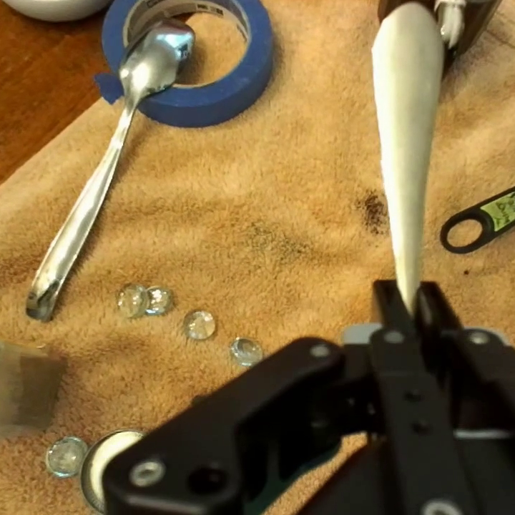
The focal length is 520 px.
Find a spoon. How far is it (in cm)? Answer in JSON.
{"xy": [156, 56], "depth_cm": 32.9}
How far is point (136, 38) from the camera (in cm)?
33.7
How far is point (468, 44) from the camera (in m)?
0.337
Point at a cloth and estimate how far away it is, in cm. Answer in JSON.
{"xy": [242, 222], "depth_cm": 32.9}
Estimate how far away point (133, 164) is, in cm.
33.5
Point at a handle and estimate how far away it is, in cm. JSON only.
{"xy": [70, 238], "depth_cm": 30.9}
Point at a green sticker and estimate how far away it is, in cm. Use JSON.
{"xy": [506, 208], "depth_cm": 31.2}
